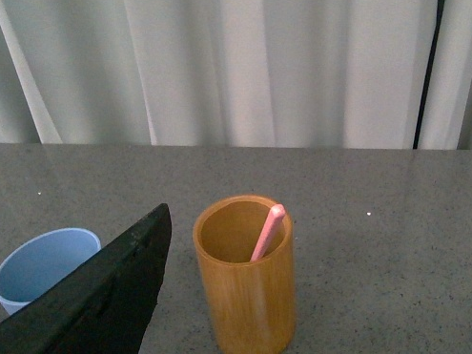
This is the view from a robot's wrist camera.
**Question:** Is the blue cup leftwards compared to the claw?
**Answer:** Yep.

**Question:** How far is the blue cup in front of your fingers, counting only the gripper's forward direction in mm? Leave out the unit.
**Answer:** 146

